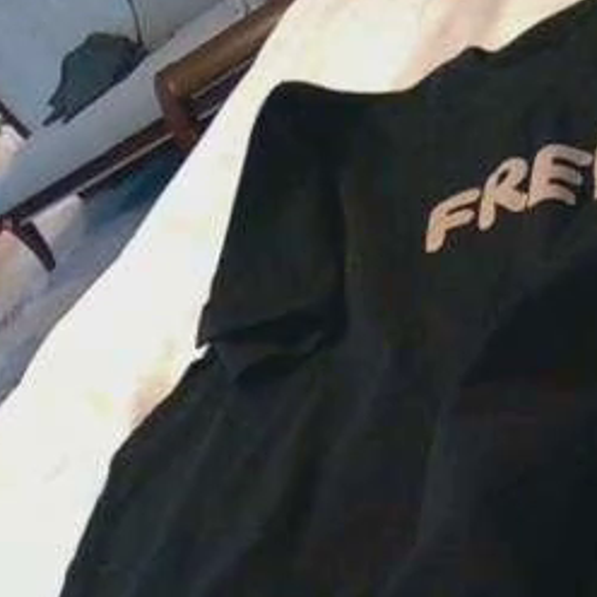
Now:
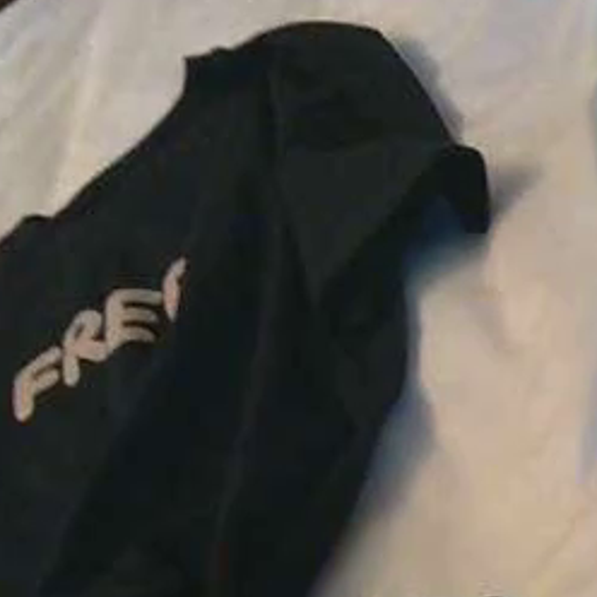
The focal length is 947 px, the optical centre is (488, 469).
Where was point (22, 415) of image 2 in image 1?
[431, 247]
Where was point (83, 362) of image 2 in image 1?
[499, 208]
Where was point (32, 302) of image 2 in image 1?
[461, 136]
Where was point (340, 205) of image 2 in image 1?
out of view
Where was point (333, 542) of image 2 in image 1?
out of view
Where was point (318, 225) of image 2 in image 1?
out of view
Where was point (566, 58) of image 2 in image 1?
out of view
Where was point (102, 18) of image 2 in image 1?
out of view
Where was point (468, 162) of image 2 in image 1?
out of view
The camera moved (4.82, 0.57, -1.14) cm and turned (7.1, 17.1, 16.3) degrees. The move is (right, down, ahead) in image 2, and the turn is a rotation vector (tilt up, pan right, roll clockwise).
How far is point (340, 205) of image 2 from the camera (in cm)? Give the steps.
In image 1: out of view, so can't triangulate
Depth: about 42.8 cm
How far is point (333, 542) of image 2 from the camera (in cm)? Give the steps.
In image 1: out of view, so can't triangulate
Depth: about 34.9 cm
